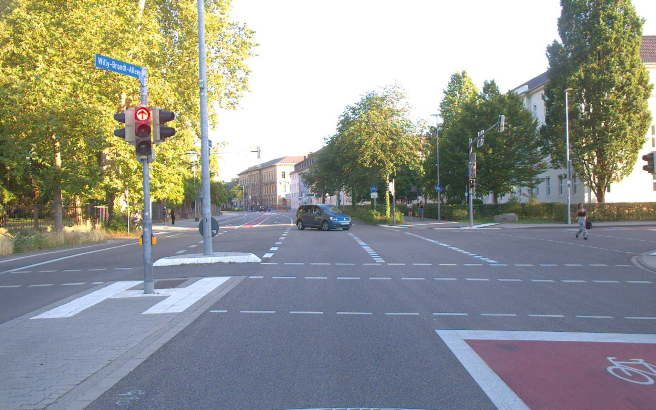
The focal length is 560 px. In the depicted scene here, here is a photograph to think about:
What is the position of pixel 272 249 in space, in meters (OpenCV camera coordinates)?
(-1.99, 1.52, 20.04)

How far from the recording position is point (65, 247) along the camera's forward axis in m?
24.7

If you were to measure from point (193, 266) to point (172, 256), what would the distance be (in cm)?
382

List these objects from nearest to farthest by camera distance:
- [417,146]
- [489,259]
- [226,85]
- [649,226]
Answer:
[489,259]
[649,226]
[226,85]
[417,146]

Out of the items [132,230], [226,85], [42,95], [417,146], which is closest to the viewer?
[42,95]

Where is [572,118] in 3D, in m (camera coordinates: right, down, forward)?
(17.81, -6.06, 40.39)

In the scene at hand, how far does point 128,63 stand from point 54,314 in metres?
4.19

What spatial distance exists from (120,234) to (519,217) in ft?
95.3

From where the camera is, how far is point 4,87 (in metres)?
24.1

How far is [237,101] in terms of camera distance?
137 feet

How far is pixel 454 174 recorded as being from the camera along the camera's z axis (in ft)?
164

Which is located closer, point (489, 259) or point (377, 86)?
point (489, 259)

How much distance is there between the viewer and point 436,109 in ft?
185

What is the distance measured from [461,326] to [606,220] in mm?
34862

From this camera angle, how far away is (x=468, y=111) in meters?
47.2

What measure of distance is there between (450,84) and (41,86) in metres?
41.7

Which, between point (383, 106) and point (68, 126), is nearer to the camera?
point (68, 126)

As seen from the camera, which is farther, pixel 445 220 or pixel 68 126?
pixel 445 220

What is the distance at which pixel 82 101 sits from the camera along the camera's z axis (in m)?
26.4

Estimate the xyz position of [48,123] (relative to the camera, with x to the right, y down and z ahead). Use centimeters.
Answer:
(-1427, -397, 2849)

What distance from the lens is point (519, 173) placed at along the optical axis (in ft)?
144

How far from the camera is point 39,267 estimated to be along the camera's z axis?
53.4ft

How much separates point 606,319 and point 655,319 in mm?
712
